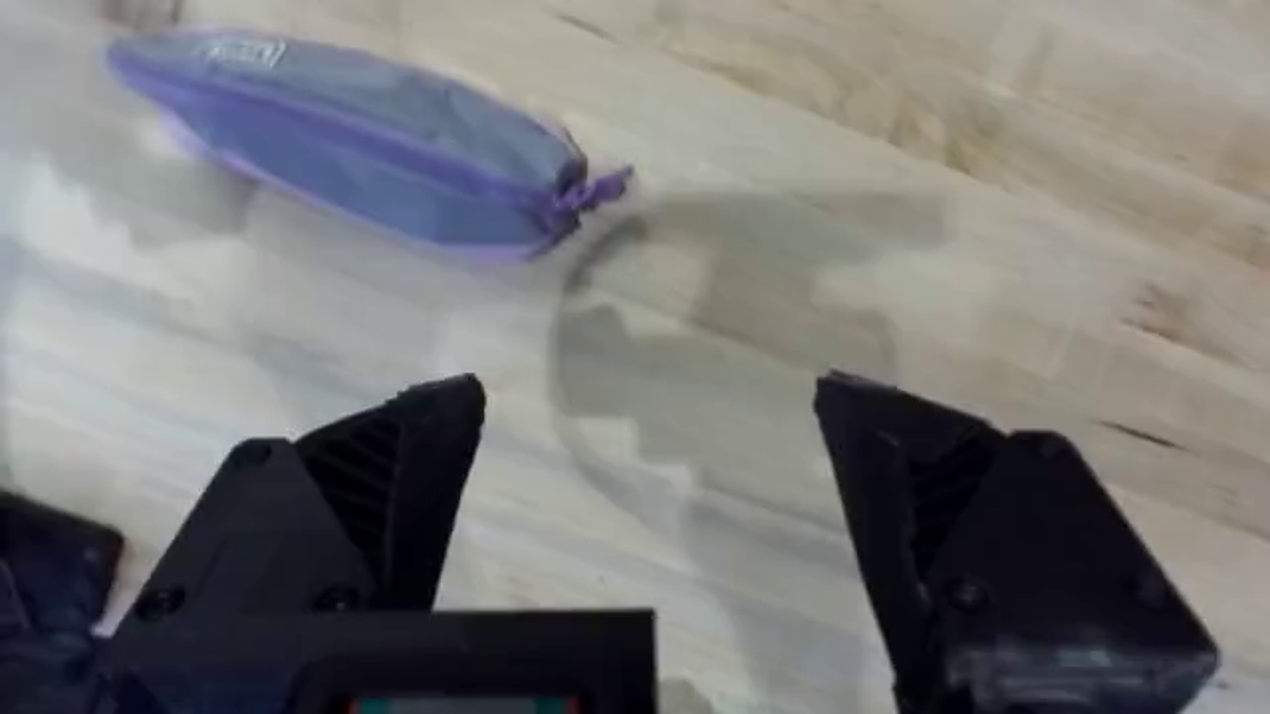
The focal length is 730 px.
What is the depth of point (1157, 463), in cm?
43.6
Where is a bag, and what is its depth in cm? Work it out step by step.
Position in the image: (350, 129)
Edges: (334, 207), (388, 60)
Size in pixels = sqrt((388 - 334)**2 + (207 - 60)**2) = 157 px
Physical size ~ 7.6 cm
Distance = focal length * physical size / size in pixels = 730 * 7.6 / 157 = 35.3 cm
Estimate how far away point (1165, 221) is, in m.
0.415
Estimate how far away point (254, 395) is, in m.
0.430
